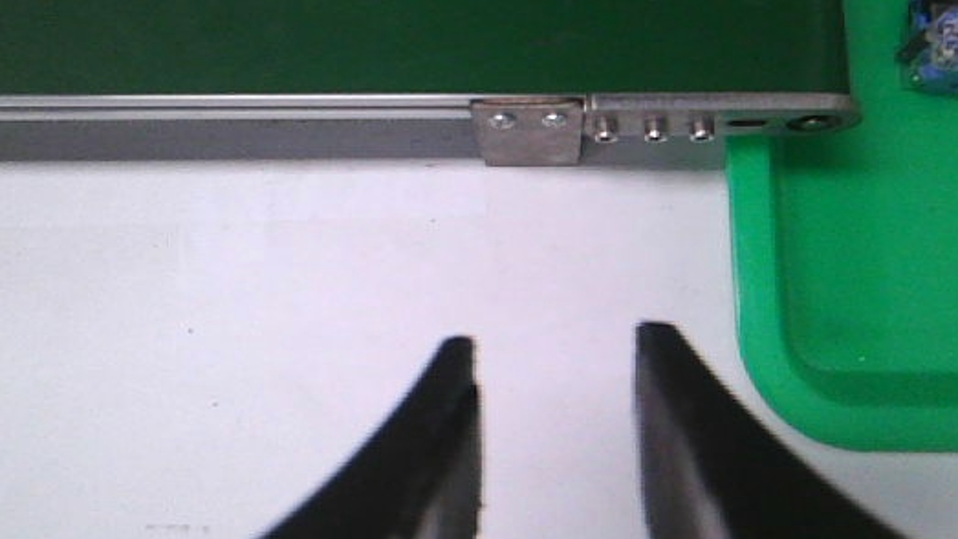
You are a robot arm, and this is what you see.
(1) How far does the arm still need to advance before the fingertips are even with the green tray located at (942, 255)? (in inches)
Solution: 7.3 inches
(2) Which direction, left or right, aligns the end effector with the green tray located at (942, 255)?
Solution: right
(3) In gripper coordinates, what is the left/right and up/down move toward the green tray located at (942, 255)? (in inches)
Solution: right: 5.2 inches, down: 2.9 inches
